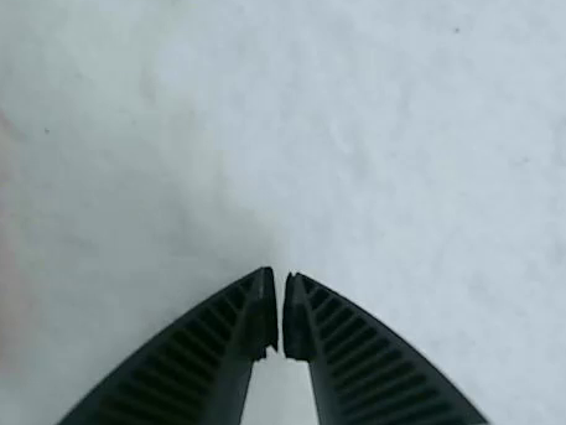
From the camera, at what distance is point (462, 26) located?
121 millimetres

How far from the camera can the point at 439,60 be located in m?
0.122

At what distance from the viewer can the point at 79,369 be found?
12.8cm

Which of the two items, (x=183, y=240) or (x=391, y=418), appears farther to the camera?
(x=183, y=240)

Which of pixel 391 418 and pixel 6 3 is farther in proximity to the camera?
pixel 6 3

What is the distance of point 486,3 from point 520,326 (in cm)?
7.5

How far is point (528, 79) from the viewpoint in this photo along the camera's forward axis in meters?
0.123

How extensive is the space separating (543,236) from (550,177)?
0.54 inches

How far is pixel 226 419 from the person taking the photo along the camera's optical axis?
99 mm

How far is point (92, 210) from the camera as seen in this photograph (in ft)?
0.403

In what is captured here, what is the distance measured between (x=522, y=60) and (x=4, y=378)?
0.135m

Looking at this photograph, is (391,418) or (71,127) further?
(71,127)

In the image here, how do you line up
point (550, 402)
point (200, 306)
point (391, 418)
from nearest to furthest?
1. point (391, 418)
2. point (200, 306)
3. point (550, 402)

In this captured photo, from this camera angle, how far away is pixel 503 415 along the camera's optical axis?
0.135 m

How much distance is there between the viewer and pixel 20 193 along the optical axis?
0.399 ft

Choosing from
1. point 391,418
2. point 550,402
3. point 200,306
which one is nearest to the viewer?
point 391,418

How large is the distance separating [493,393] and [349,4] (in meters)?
0.097

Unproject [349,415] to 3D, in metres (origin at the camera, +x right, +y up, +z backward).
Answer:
(0.010, -0.032, -0.087)

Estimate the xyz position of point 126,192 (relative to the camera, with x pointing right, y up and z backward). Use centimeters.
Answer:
(-3.4, 0.4, -12.3)

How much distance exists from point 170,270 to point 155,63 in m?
0.045

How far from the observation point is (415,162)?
0.125 meters

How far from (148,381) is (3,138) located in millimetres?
61

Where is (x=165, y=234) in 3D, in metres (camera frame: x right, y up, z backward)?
(-0.026, -0.005, -0.124)
